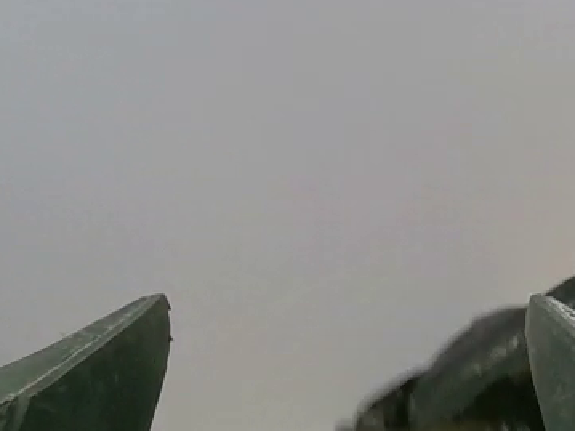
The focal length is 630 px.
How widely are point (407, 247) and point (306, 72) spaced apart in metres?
0.24

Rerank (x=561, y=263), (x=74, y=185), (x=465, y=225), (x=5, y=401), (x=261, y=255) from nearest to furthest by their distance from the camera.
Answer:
(x=5, y=401)
(x=74, y=185)
(x=261, y=255)
(x=465, y=225)
(x=561, y=263)

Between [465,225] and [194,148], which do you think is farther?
[465,225]

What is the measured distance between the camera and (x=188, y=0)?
53.2 centimetres

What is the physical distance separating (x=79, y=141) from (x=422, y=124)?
0.33m

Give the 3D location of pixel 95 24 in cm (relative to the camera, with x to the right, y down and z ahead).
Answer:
(-15.0, -15.1, 51.7)

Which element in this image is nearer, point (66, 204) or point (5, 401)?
point (5, 401)

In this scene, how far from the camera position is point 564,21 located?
0.66 metres

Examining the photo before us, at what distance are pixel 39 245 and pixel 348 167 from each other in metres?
0.29

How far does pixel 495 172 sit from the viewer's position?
70.4 cm

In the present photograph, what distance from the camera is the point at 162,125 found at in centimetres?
56.6

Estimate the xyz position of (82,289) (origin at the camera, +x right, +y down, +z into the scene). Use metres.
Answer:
(-0.183, 0.066, 0.599)

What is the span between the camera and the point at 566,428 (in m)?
0.11

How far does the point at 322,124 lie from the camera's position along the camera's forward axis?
0.61 metres

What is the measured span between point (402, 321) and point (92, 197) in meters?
0.38

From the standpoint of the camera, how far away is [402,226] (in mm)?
688

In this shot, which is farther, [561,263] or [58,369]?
[561,263]

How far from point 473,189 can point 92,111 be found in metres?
0.41

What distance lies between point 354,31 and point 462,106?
0.15 metres

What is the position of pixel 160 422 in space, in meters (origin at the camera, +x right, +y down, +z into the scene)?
(-0.129, 0.215, 0.677)

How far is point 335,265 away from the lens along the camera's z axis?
678 mm

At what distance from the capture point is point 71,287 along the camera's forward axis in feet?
1.95

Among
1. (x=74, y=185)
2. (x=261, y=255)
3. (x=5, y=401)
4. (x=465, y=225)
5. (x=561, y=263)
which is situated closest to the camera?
(x=5, y=401)
